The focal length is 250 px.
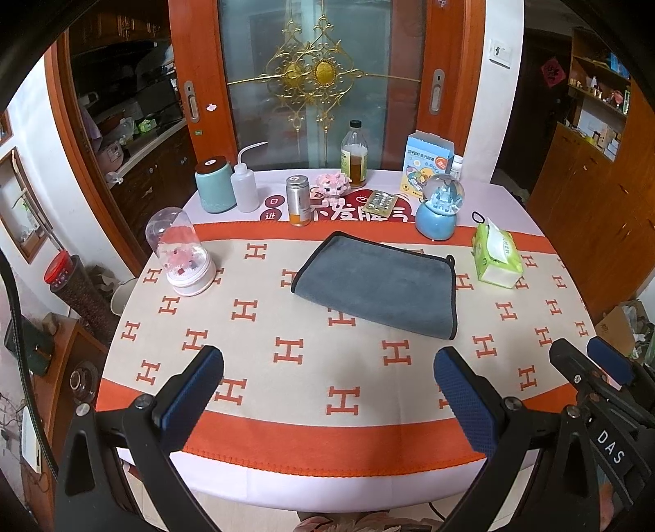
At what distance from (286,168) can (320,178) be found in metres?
0.324

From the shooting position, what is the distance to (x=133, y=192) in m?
1.120

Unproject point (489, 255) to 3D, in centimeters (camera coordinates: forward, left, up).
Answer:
(43.9, -33.7, 4.6)

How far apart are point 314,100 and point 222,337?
0.715 meters

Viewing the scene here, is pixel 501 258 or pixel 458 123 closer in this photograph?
pixel 501 258

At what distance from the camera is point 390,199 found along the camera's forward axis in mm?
654

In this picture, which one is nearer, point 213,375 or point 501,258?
point 213,375

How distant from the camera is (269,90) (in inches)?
24.22

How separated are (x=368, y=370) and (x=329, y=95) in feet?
2.470

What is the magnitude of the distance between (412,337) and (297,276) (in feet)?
0.744

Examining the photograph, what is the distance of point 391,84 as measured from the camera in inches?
23.49

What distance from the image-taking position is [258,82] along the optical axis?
0.589m

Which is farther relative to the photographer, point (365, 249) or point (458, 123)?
point (458, 123)

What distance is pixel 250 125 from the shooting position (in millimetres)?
704

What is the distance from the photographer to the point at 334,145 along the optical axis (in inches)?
30.90

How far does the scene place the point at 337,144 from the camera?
0.779m

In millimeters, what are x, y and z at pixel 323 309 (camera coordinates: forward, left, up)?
(439, 5, -57)

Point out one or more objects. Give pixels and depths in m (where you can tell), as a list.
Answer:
- can [297,201]: 0.537 m
- glass dome ornament [182,254]
- box [428,163]: 0.580 m
- blue snow globe [440,208]: 0.510 m
- grey towel [377,284]: 0.463 m
- green tissue pack [495,257]: 0.435 m
